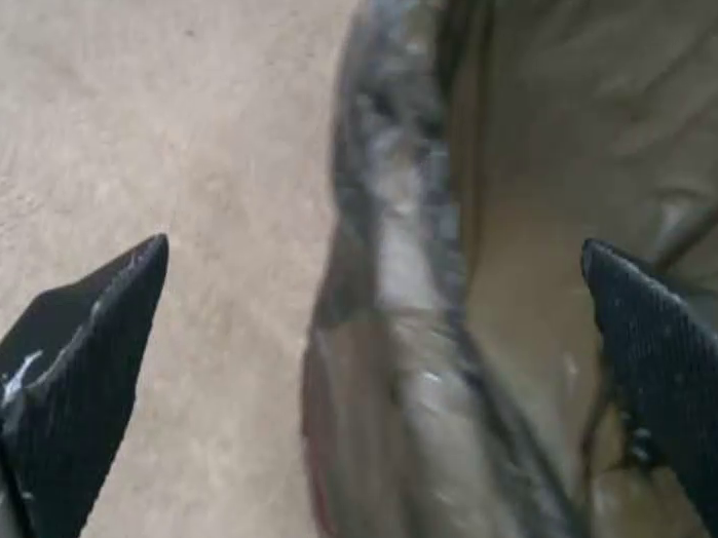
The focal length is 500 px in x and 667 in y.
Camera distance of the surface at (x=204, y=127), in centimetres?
37 centimetres

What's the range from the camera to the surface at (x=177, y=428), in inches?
11 inches

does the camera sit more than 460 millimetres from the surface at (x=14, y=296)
no

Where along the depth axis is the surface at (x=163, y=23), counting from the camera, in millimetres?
392 millimetres

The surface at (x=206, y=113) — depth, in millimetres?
373 millimetres

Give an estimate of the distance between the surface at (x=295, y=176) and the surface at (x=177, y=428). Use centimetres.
16 centimetres

